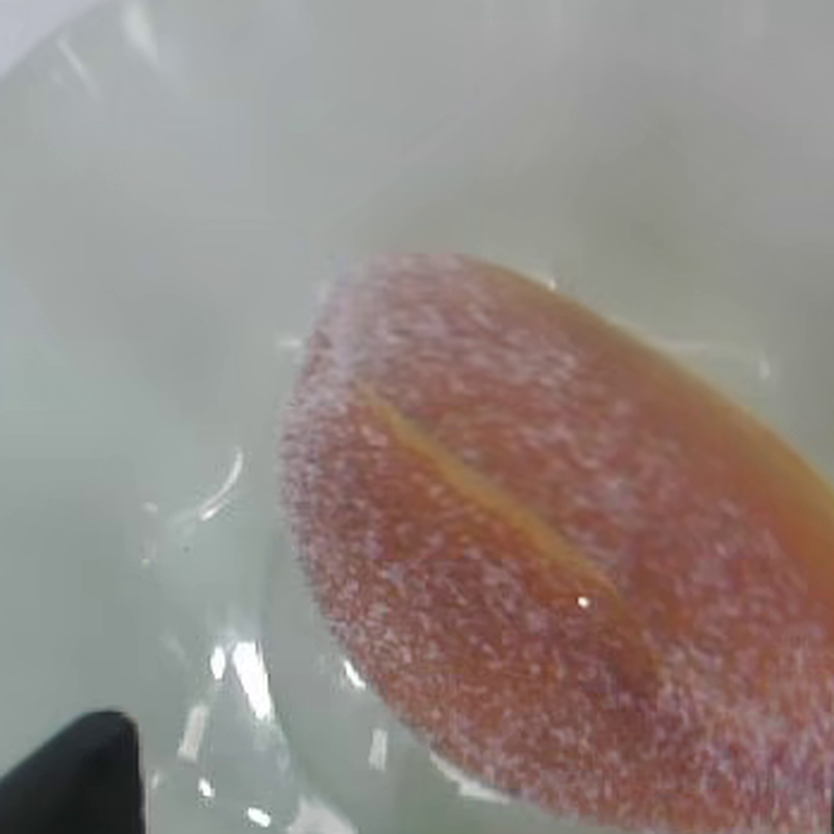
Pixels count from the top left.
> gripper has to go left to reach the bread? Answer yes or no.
no
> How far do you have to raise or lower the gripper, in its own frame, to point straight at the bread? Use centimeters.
up 1.0
